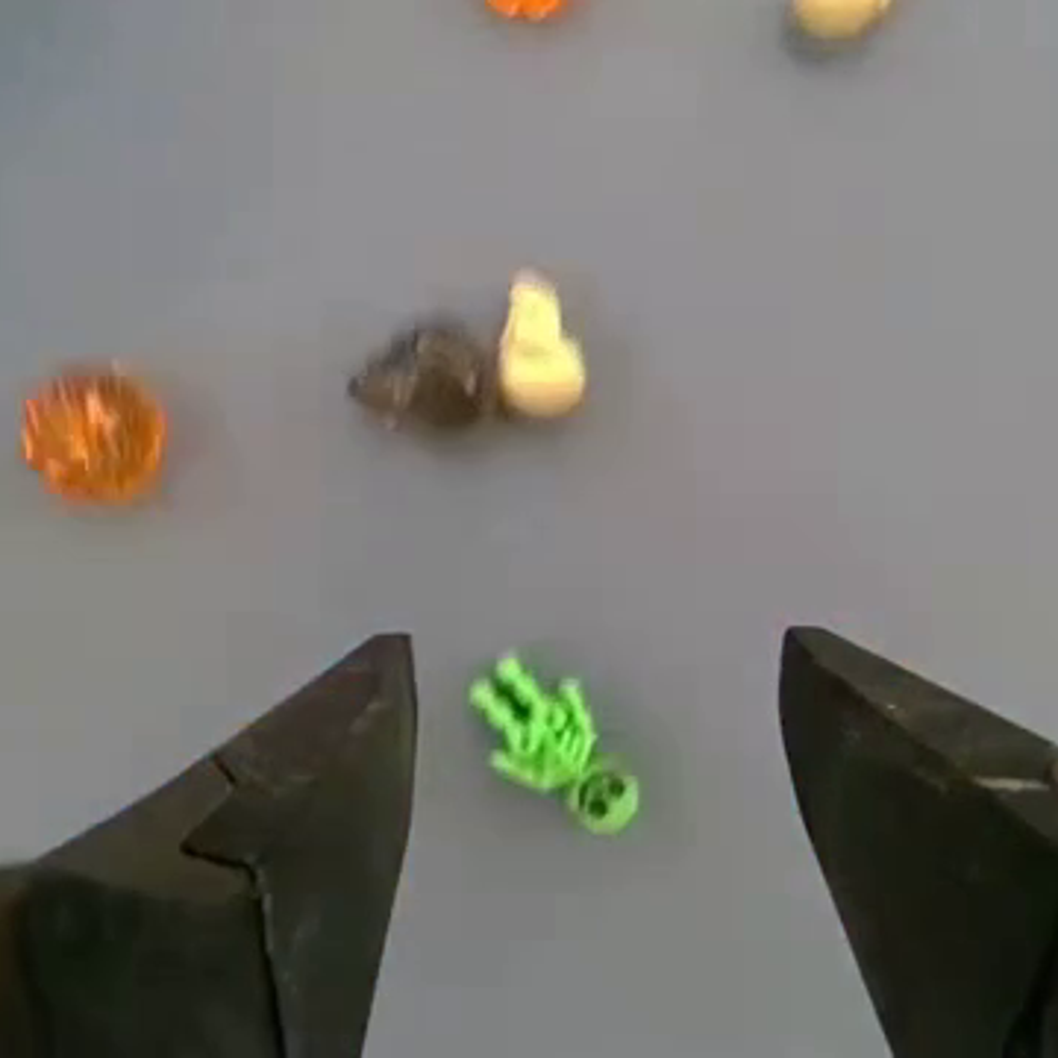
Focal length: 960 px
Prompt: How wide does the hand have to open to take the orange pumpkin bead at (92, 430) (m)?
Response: 0.025 m

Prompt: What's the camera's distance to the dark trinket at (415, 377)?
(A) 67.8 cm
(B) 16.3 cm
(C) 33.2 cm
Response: (B)

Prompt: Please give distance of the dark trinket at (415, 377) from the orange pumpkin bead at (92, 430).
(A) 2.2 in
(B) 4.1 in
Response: (A)

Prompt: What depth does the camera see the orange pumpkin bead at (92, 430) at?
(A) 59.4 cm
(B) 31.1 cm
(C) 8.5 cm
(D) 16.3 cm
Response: (D)

